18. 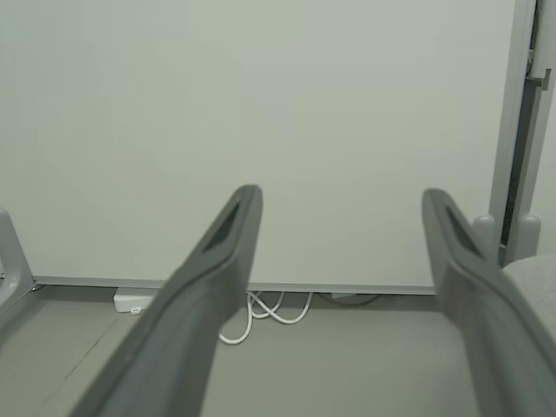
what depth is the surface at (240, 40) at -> Depth: 63.9 cm.
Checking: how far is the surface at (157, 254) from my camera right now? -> 86.7 cm or so.
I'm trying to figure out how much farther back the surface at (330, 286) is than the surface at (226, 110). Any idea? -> Just about 12.1 cm.
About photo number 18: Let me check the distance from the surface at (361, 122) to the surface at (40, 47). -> Estimated: 55.0 cm.
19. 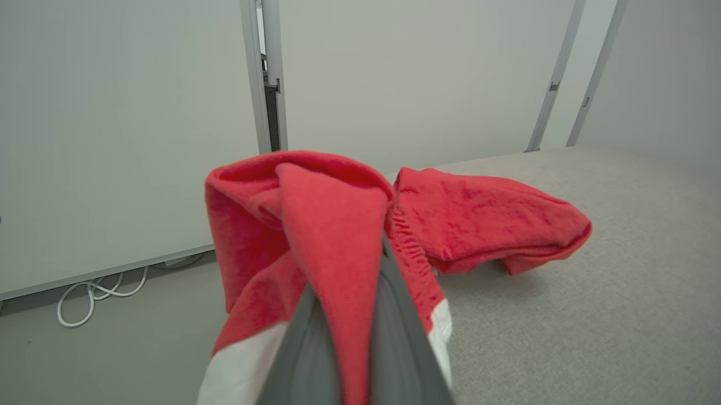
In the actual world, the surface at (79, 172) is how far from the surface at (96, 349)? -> 37.7 cm
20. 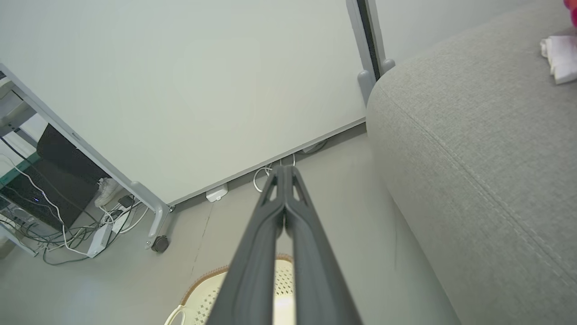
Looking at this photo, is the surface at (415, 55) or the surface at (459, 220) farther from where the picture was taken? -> Looks like the surface at (415, 55).
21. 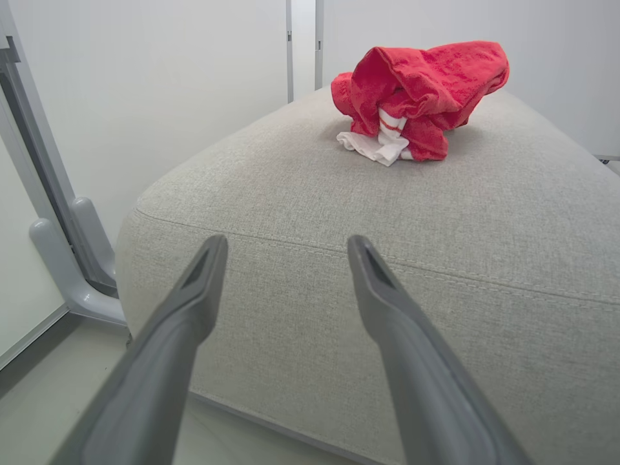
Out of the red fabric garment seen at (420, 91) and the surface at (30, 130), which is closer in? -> That's the red fabric garment seen at (420, 91).
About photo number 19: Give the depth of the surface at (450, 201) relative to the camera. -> It's 25.7 cm away.
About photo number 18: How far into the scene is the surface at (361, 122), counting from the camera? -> 65.4 cm.
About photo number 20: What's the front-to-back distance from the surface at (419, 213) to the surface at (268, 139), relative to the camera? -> Approximately 50.5 cm.
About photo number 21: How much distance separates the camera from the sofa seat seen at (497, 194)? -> The depth is 26.4 cm.
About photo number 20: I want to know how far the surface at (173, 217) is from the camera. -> 101.4 cm.
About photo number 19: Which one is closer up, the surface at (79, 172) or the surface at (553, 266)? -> The surface at (553, 266) is the nearer one.
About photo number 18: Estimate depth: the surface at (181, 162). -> Its depth is about 76.1 cm.
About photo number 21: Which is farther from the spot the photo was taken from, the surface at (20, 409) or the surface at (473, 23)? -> The surface at (473, 23), I'd say.
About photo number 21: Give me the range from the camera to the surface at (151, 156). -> I'd say 67.9 cm.
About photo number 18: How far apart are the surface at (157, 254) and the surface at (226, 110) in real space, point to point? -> I get 34.2 cm.
